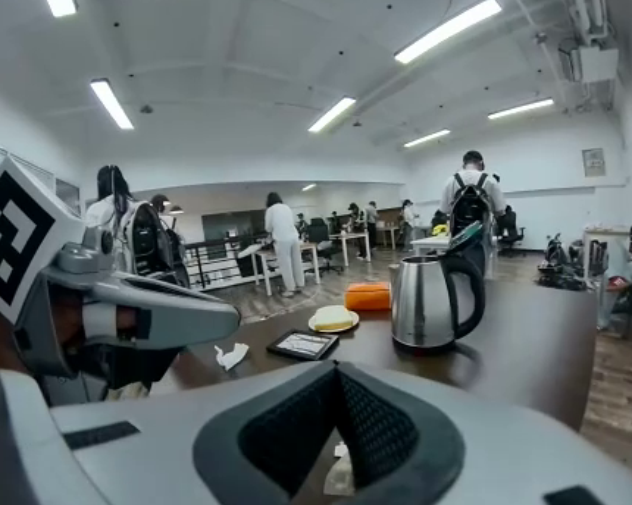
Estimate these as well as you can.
Measured from the camera, the spot at pixel (493, 392) sits behind the spot at pixel (315, 369) by 6 inches.
The range from the camera to the spot at pixel (515, 341) is 14 inches.
The distance separating the spot at pixel (315, 369) and the spot at pixel (468, 264) is roughly 15 inches.
In the comparison between the spot at pixel (315, 385) and the spot at pixel (521, 297), the closer to the camera is the spot at pixel (315, 385).
The camera is separated from the spot at pixel (468, 264) by 14 inches.
